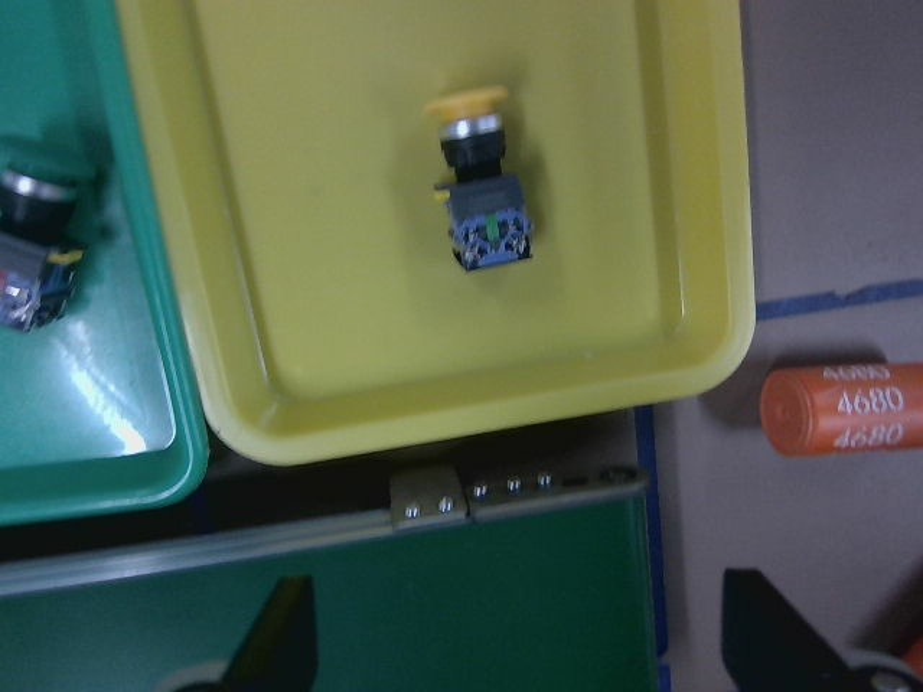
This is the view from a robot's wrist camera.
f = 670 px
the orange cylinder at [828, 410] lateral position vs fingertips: right 16.1 cm
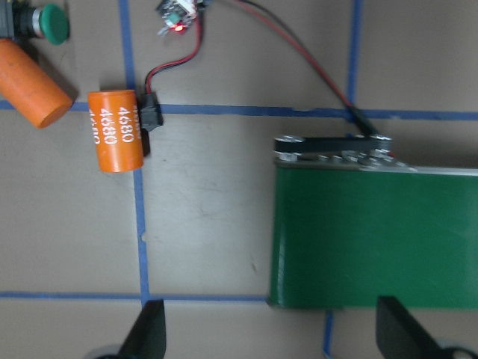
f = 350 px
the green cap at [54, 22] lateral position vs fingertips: left 19.6 cm
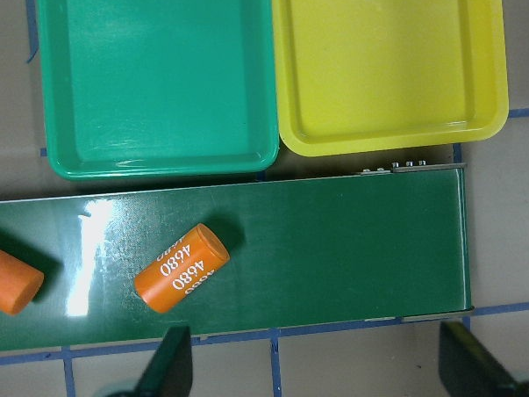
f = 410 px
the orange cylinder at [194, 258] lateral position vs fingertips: left 9.4 cm
